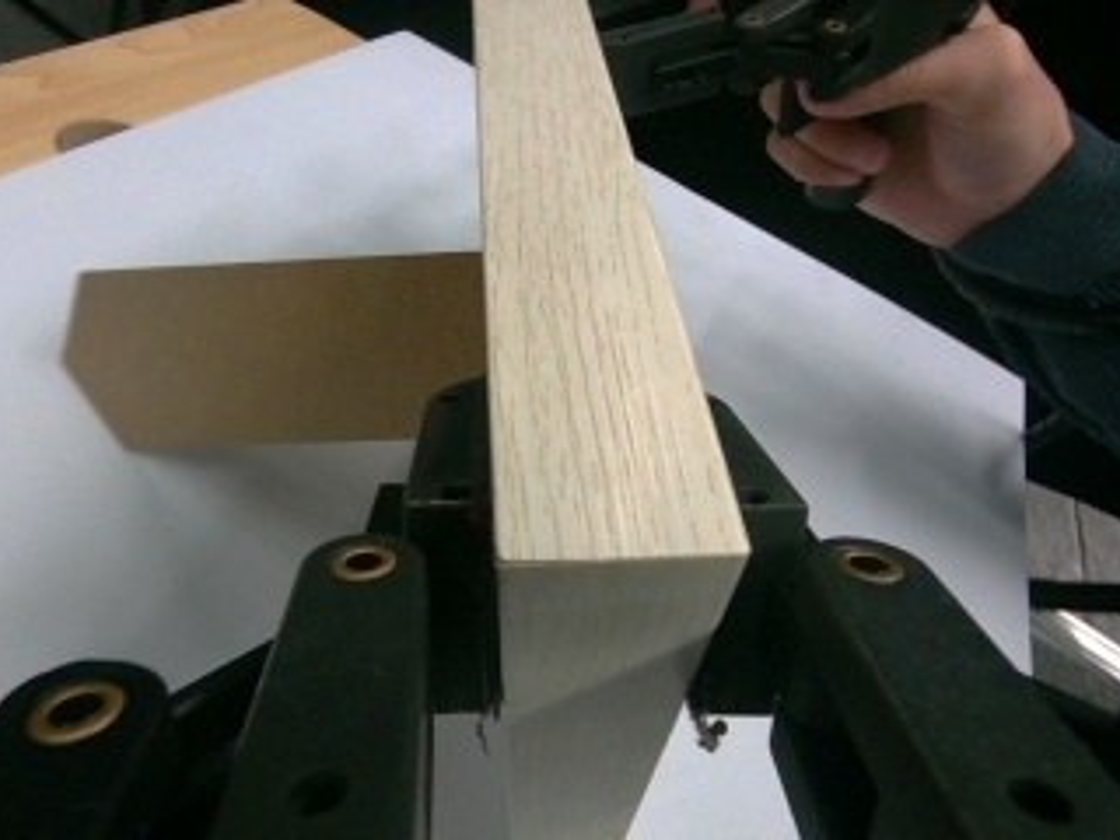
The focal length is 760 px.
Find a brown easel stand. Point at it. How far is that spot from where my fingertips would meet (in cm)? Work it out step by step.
Where the fingertips would meet: pixel (565, 471), depth ≈ 11.4 cm
Brown easel stand: pixel (285, 351), depth ≈ 24.3 cm
Ahead = object depth - fingertip depth = 24.3 - 11.4 = 12.9 cm
Right of the fingertips ≈ -7.8 cm
Down from the fingertips ≈ -3.0 cm
Straight-line distance = √(ahead² + right² + down²) = √(12.9² + (-7.8)² + (-3.0)²) = 15.4 cm
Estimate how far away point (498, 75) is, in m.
0.138
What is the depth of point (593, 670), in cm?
7.7
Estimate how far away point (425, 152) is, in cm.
46.1
